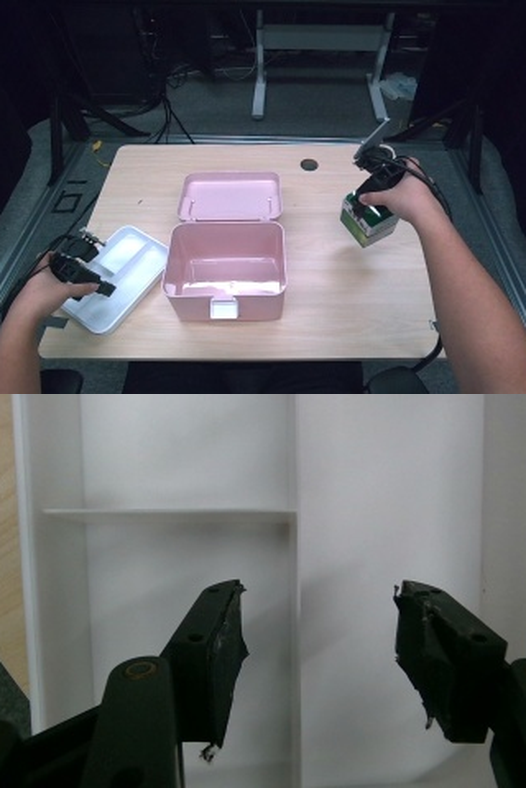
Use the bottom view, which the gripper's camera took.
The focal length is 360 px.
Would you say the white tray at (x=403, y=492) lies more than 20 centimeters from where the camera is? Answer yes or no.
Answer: no
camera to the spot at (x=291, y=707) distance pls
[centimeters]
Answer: 14.1
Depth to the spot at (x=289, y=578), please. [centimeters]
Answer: 13.7
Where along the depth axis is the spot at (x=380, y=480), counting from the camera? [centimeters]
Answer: 13.5
